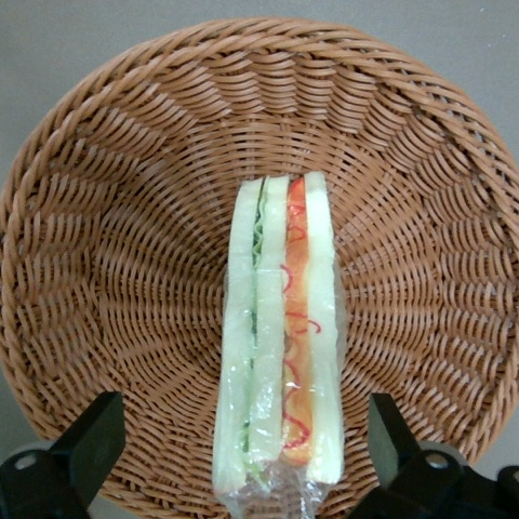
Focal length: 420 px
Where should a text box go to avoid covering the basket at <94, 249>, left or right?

right

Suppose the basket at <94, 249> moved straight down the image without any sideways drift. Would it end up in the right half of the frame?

no

